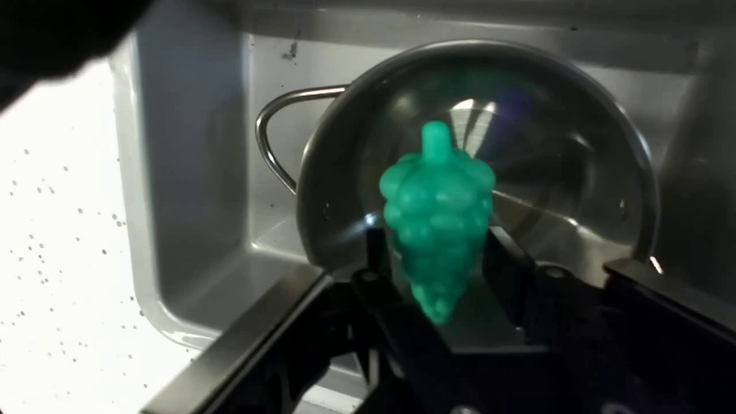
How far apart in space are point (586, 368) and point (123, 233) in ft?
0.674

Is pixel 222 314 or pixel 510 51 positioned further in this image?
pixel 222 314

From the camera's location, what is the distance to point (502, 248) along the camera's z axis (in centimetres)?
13.7

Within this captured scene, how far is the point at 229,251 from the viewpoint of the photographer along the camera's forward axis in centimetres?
24.1

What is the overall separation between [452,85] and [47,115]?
0.184m

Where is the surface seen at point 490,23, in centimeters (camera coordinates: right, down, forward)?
(5.1, -7.6, 17.5)

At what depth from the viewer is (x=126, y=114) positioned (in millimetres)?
179

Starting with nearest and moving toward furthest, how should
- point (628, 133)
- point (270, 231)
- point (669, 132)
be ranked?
point (628, 133) < point (669, 132) < point (270, 231)

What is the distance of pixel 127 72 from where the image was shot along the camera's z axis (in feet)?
0.566

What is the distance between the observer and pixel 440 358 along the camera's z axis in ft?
0.265

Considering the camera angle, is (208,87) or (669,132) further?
(208,87)

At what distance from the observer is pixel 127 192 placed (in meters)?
0.193

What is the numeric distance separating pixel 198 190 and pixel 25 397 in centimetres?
20.8

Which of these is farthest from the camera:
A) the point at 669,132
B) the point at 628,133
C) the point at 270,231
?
the point at 270,231

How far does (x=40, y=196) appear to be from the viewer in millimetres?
216

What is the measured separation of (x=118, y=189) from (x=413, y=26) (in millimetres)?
154

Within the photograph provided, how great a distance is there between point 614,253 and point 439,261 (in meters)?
0.062

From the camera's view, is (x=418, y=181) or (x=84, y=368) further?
(x=84, y=368)

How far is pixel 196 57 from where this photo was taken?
0.191 metres

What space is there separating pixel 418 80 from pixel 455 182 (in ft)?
0.154

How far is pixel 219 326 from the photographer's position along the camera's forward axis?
212 mm

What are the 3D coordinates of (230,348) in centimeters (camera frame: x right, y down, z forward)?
(-2.9, 3.0, 9.0)

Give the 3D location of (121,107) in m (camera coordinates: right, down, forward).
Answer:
(-0.104, -0.042, 0.179)
